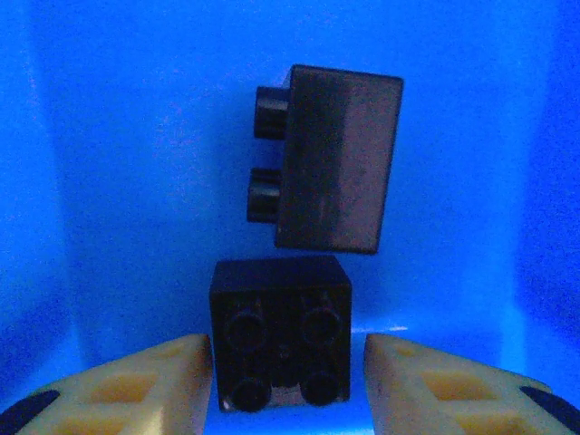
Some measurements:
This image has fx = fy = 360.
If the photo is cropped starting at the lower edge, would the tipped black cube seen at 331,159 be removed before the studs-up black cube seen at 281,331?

No.

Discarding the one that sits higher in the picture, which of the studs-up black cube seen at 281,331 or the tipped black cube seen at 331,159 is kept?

The studs-up black cube.

